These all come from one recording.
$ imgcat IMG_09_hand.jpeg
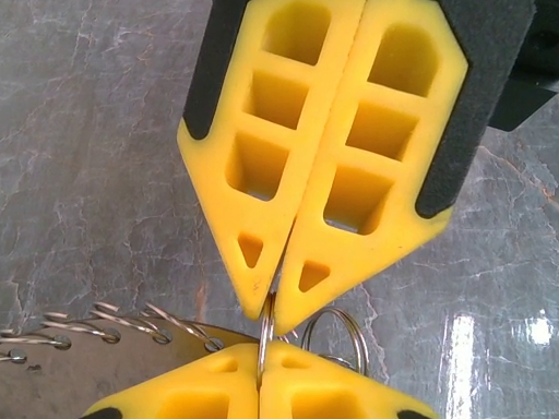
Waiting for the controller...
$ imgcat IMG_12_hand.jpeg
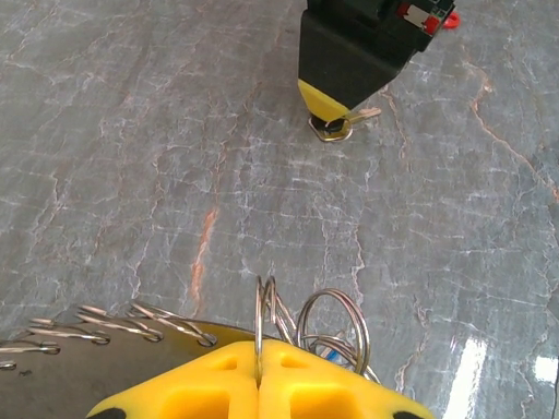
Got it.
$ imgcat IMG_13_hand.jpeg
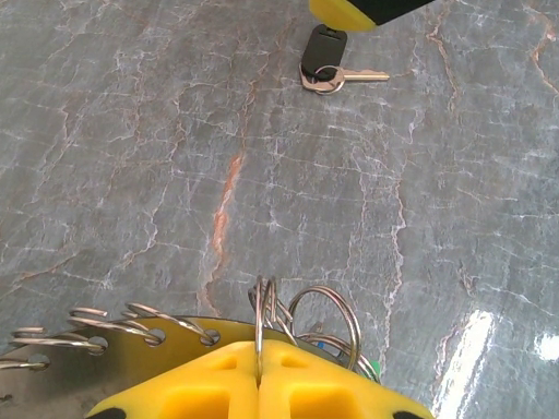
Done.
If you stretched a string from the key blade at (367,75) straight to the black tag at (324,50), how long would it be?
Roughly 2.9 centimetres
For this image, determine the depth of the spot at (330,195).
Roughly 21.4 centimetres
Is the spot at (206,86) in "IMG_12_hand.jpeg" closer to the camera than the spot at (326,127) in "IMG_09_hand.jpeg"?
No
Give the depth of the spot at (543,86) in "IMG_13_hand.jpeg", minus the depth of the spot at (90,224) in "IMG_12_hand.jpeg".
3.9 centimetres
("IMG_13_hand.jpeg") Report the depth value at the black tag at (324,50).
Roughly 24.7 centimetres
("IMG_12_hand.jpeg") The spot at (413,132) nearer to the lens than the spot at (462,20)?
Yes
